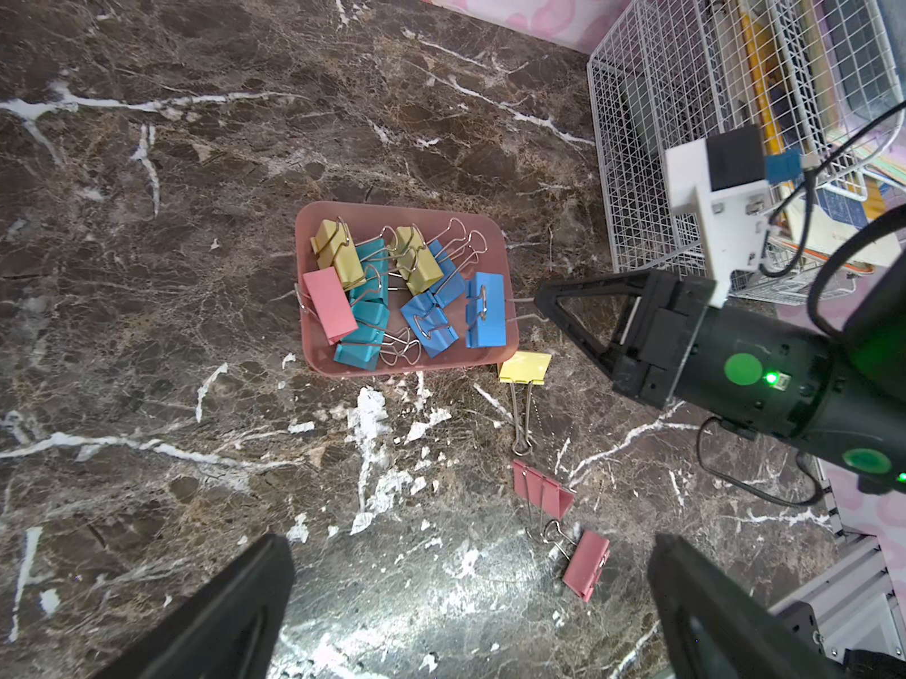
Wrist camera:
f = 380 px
Point to a blue clip. Write "null" for anything that's not in the picture.
Answer: (486, 309)
Give me the side offset to the storage box near (404, 211), measured from the fingertips. Write "null" for anything that's not in the picture.
Answer: Left by 0.057 m
What is the projected distance from the fingertips to the binder clips near (346, 261) along the approach direction? Write "null" for anything that's not in the picture.
Answer: Roughly 0.236 m
